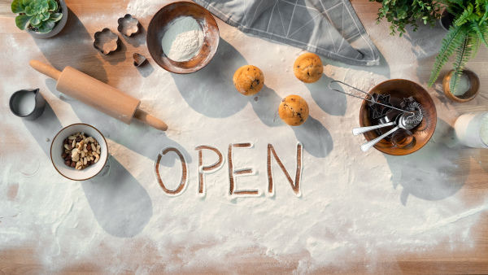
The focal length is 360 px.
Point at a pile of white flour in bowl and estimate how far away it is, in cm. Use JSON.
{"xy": [182, 39], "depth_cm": 89.1}
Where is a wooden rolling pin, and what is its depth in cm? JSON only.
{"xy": [98, 94], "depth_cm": 86.6}
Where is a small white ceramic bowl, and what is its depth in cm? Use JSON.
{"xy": [60, 150], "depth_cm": 88.1}
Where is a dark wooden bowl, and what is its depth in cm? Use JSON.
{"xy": [395, 100], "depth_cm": 86.6}
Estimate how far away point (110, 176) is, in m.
0.926
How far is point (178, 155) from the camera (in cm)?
92.6
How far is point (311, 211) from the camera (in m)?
0.914
